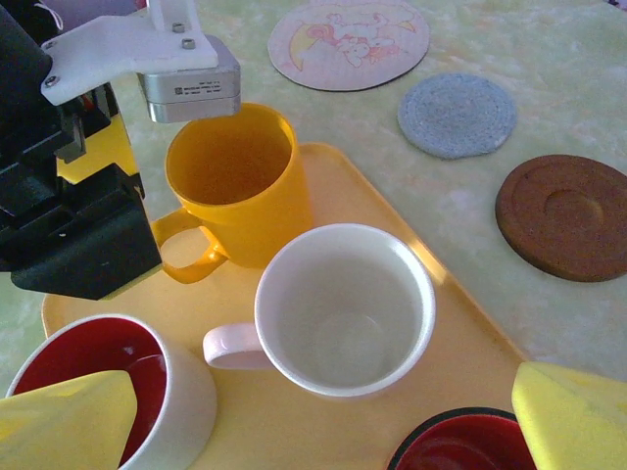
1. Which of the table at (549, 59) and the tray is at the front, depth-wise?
the tray
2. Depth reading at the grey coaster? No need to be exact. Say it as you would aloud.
thirty-five centimetres
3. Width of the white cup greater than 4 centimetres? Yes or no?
yes
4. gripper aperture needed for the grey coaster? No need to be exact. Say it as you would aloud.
eleven centimetres
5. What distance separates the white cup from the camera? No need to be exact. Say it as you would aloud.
twenty-six centimetres
